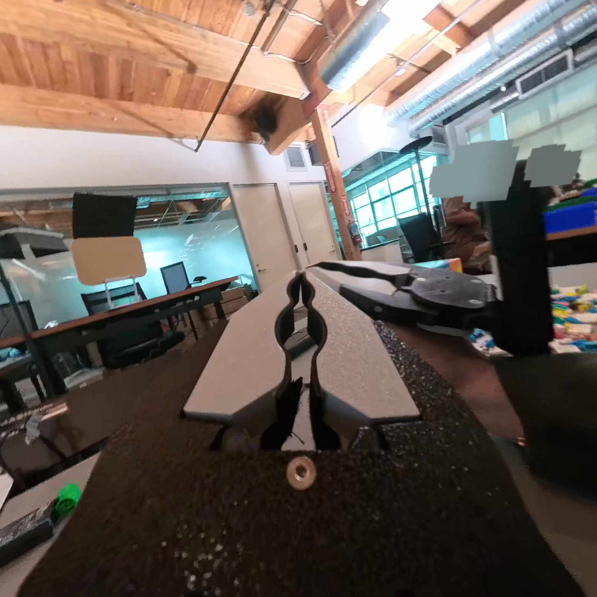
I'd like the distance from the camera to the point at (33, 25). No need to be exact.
188 centimetres
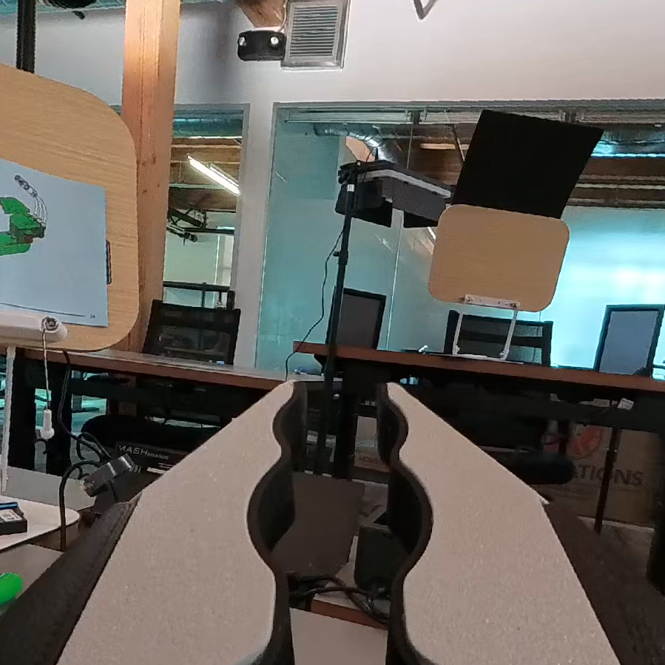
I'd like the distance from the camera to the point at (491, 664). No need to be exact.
6 centimetres
